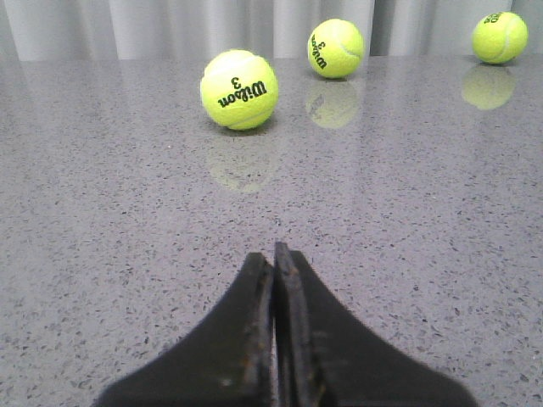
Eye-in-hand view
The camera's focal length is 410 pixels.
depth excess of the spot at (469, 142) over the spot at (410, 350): 17.5 cm
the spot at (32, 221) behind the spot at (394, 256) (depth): 3.4 cm
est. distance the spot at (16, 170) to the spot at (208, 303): 21.3 cm
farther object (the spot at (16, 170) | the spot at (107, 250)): the spot at (16, 170)
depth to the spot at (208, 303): 19.3 cm
